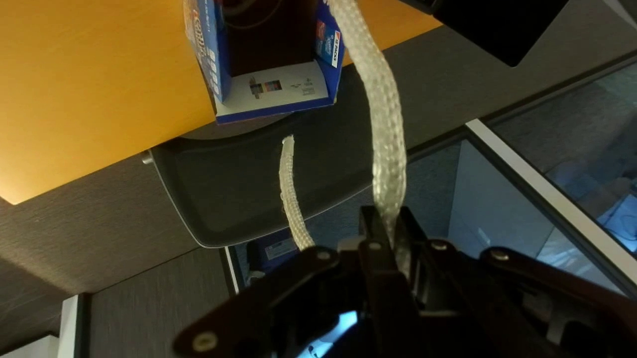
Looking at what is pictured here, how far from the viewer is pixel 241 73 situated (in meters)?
0.493

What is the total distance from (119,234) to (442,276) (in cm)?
244.5

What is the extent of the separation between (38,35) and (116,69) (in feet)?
0.344

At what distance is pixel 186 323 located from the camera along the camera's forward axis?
223.0cm

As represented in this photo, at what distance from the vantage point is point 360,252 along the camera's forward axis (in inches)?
4.93

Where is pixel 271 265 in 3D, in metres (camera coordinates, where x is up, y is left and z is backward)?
(-0.551, 0.314, -2.367)

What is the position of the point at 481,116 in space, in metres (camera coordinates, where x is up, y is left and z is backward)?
(0.468, -1.163, -2.628)

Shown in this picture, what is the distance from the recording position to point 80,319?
2386 mm

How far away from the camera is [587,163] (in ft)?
12.266

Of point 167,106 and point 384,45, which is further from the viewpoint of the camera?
point 384,45

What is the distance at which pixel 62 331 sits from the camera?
7.770 feet

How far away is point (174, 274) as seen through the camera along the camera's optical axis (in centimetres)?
246.4

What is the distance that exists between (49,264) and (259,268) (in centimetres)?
122.6

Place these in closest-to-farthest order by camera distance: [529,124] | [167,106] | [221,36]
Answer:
[221,36] < [167,106] < [529,124]

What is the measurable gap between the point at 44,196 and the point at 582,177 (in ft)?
15.348

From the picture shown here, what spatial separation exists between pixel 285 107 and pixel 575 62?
2877 millimetres

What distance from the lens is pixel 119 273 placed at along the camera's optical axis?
2440 millimetres

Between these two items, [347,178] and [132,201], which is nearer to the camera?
[347,178]

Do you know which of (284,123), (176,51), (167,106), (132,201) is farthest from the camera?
(132,201)

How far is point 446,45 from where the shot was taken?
2.050 meters

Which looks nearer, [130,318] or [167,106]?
[167,106]

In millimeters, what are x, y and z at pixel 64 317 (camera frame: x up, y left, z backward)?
(-908, 1689, -2418)

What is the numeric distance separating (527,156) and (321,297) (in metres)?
3.587
